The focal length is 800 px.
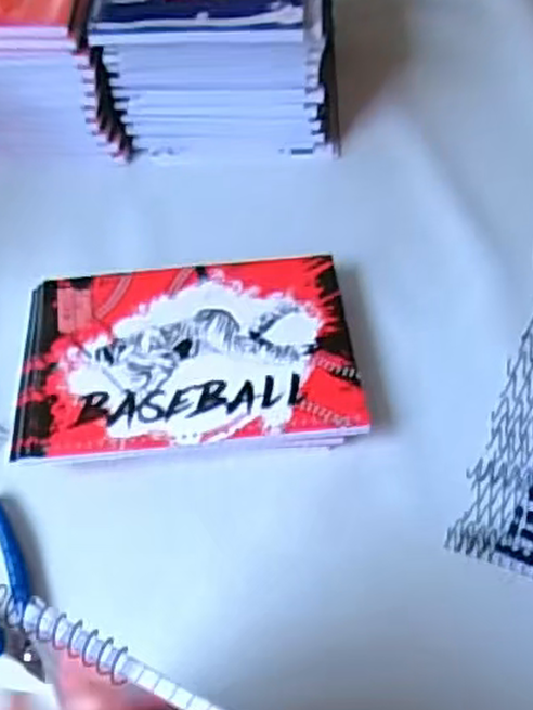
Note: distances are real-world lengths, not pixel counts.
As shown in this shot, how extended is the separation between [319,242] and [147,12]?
0.654 ft

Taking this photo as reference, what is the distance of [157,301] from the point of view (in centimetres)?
53.6

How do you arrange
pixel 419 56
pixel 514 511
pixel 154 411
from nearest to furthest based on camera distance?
pixel 514 511 → pixel 154 411 → pixel 419 56

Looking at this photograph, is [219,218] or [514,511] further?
[219,218]

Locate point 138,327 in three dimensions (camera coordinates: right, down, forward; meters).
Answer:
(-0.084, -0.017, 0.523)

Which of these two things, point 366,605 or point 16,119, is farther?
point 16,119

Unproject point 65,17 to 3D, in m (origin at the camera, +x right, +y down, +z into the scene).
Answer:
(-0.145, -0.238, 0.599)

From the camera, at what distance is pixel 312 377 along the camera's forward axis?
0.493 metres

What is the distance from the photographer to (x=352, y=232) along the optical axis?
613 mm

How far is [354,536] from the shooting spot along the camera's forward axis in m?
0.450

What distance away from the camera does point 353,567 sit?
1.444 ft

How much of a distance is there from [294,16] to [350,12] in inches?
9.45

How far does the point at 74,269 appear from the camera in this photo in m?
0.591

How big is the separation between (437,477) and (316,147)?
0.312 m

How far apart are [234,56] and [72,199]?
0.161 meters

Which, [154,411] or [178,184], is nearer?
[154,411]

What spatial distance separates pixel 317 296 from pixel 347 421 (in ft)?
0.339

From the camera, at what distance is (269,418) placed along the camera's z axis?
47.2cm

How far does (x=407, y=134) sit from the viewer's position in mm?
676

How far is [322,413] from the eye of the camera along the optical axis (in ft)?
1.549

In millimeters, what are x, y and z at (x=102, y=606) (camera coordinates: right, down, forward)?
(-89, 137, 416)

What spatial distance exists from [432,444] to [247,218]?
9.59 inches

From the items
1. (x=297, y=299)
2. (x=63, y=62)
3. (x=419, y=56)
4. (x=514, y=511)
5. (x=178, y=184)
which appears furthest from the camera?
(x=419, y=56)
